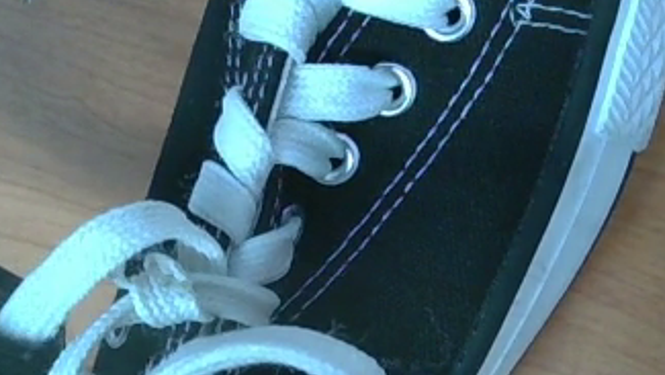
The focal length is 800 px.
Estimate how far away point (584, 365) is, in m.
0.149
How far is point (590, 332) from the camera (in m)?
0.149
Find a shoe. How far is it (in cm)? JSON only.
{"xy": [418, 107], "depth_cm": 13.9}
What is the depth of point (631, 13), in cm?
13.1
